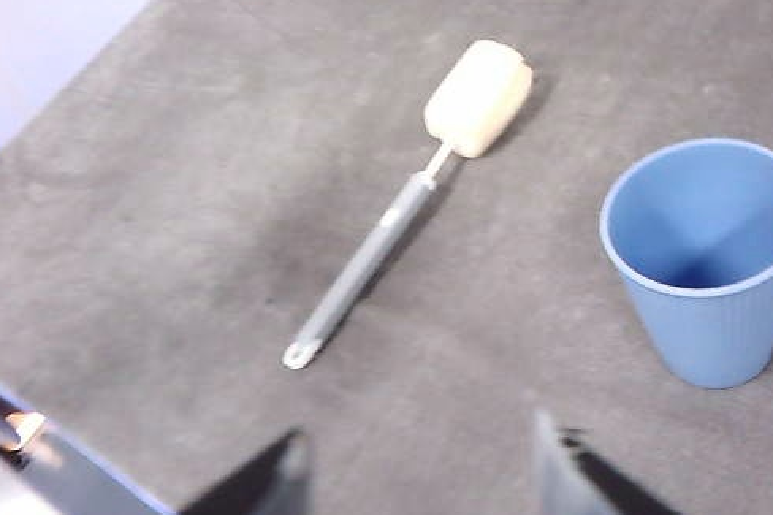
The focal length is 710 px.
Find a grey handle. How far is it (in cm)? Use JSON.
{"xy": [418, 189], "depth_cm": 49.9}
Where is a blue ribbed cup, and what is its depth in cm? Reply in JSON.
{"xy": [707, 221], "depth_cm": 34.8}
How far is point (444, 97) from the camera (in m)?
0.51
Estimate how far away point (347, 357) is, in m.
0.46
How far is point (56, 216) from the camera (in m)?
0.67
